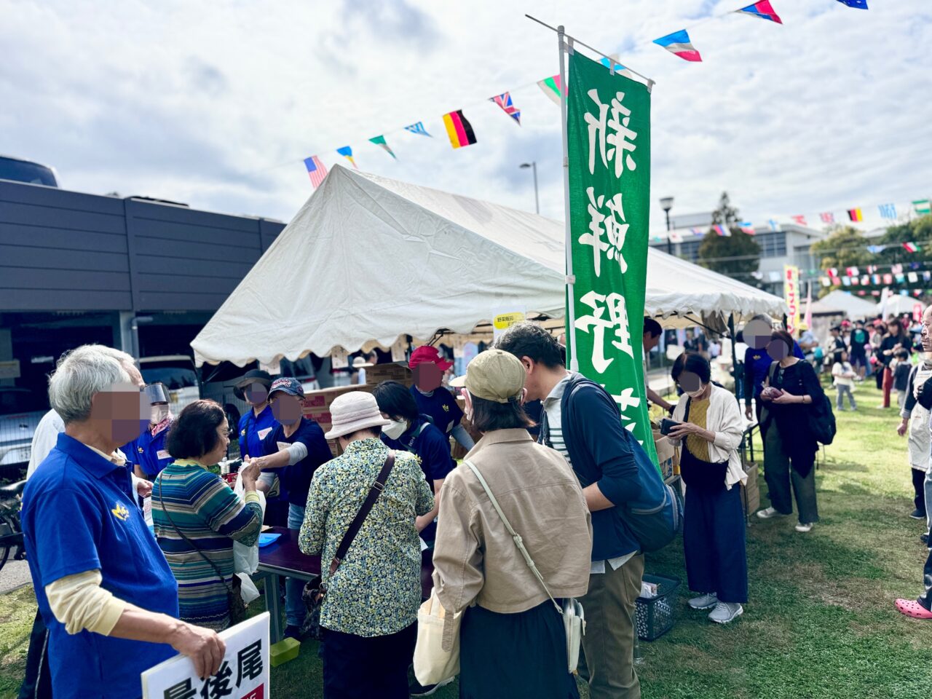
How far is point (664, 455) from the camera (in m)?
4.69
